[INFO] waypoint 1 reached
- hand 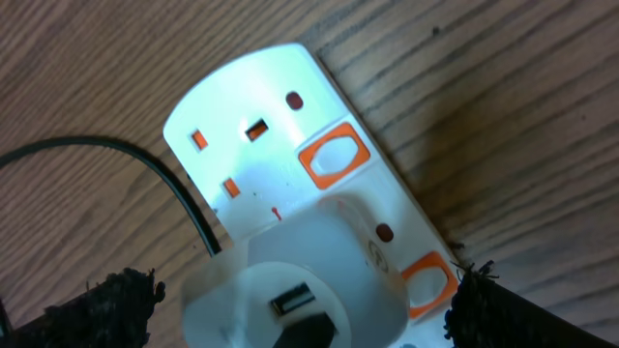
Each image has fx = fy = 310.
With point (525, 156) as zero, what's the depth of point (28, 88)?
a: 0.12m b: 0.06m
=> b
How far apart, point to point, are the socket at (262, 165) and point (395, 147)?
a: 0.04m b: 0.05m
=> b
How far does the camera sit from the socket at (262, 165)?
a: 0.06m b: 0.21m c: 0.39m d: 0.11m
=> d
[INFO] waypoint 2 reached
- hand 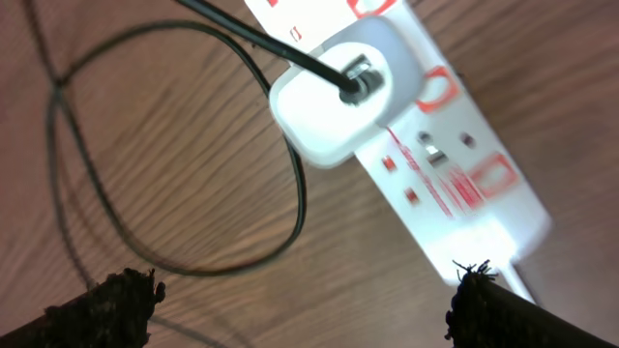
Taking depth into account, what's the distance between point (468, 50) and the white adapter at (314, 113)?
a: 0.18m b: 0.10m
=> b
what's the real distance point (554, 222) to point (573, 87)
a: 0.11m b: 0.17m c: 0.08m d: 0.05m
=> c
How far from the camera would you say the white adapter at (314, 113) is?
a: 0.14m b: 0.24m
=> a
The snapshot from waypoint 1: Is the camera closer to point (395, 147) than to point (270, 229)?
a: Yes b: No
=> b
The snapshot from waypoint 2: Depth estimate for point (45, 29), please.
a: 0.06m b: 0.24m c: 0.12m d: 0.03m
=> b
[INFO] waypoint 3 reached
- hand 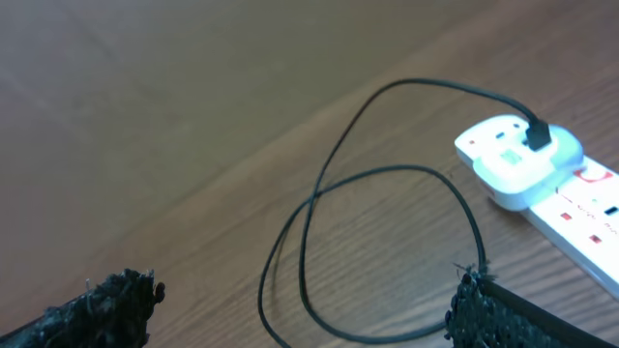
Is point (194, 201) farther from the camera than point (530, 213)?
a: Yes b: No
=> a
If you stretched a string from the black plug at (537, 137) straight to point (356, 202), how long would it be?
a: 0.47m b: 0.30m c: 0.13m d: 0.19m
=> d
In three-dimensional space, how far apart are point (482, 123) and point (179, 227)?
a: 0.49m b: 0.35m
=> a
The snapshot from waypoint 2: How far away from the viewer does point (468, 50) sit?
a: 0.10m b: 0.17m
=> b
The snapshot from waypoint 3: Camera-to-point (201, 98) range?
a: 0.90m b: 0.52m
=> b
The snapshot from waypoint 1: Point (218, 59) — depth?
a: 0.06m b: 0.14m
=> b
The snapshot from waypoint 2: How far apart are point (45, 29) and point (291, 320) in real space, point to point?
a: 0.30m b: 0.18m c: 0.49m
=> a
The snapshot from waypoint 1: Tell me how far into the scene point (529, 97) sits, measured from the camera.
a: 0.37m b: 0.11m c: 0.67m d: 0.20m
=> b
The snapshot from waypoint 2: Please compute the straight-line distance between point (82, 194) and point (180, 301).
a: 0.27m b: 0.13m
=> b
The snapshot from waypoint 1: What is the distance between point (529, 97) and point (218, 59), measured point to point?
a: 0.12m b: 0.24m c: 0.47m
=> a
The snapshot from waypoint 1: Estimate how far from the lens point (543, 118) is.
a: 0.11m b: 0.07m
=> a
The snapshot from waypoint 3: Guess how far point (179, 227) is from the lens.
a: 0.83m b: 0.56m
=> b
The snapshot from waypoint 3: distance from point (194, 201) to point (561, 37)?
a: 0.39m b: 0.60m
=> b
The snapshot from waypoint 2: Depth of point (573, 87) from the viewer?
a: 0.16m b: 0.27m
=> a
